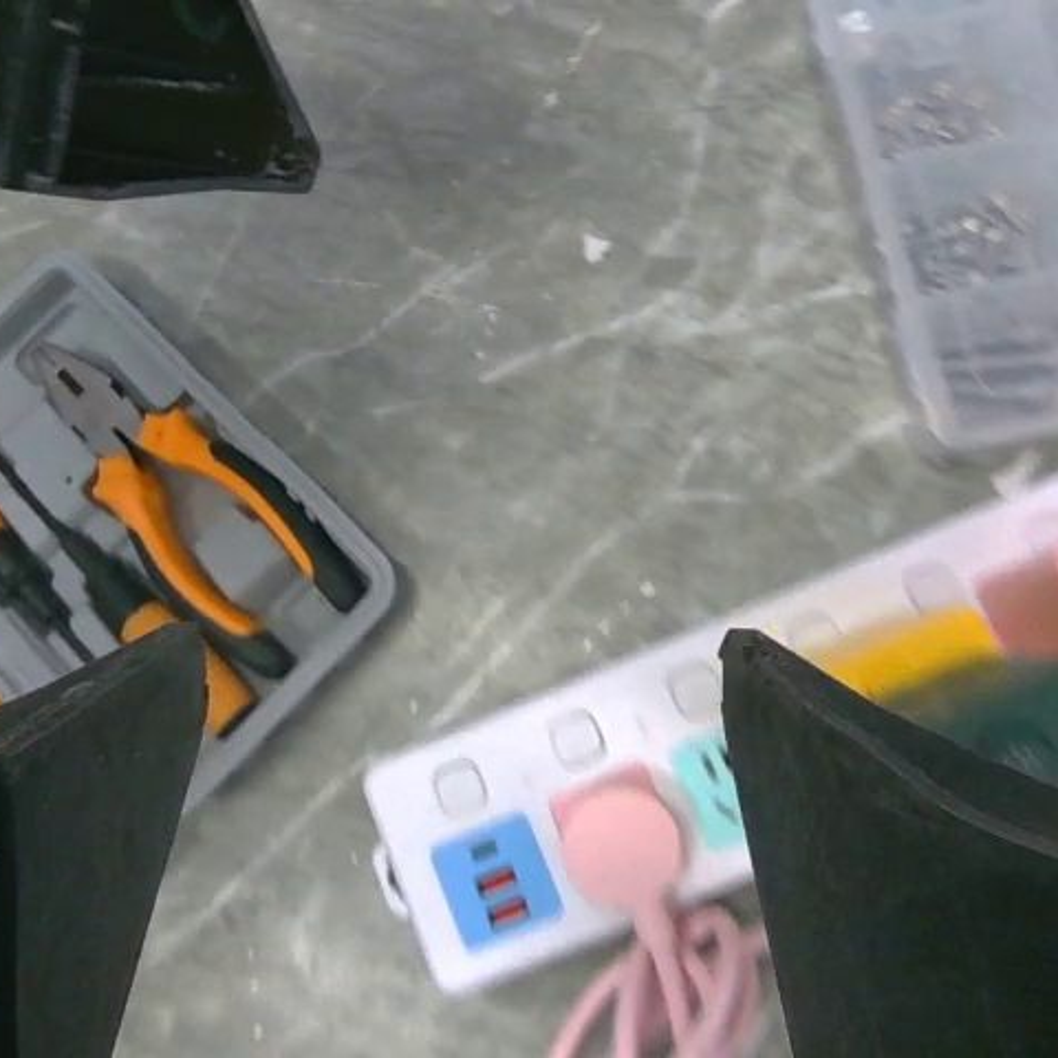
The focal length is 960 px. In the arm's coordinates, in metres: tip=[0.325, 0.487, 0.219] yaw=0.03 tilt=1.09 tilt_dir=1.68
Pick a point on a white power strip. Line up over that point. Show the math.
White power strip: pixel (468, 869)
Going straight down, the gripper lands at: (559, 690)
Gap right in the image ~ -0.031 m
Gap up in the image ~ -0.057 m
Image right, in the arm's axes = (cos(yaw), sin(yaw)) = (cos(0.03), sin(0.03)) = (1.000, 0.030)
Image up, in the arm's axes = (-sin(yaw), cos(yaw)) = (-0.030, 1.000)
Move = gap right * image right + gap up * image up = -0.031 * (1.000, 0.030) + (-0.057) * (-0.030, 1.000) = (-0.029, -0.058) m
Target = tip + move = (0.325, 0.487) + (-0.029, -0.058) = (0.296, 0.429) m
Distance to move = sqrt((-0.029)**2 + (-0.058)**2) = 0.065 m
Lined up before the move (within 0.02 m)? 0.065 >= 0.02, so no
